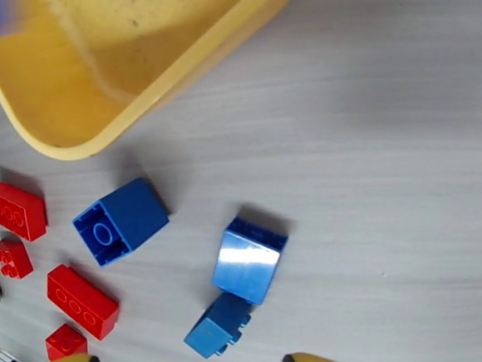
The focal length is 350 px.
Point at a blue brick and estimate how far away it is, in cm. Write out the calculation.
Position in the image: (129, 215)
Opposite edges: (86, 244), (157, 199)
Apparent size = sqrt((157 - 86)^2 + (244 - 199)^2) = 84 px
Actual size: about 4.9 cm
Depth = focal length * actual size / apparent size = 350 * 4.9 / 84 = 20.4 cm
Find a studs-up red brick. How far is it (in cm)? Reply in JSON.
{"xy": [85, 303], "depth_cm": 25.5}
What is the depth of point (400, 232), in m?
0.147
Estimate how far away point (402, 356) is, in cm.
16.7
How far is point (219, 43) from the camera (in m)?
0.093
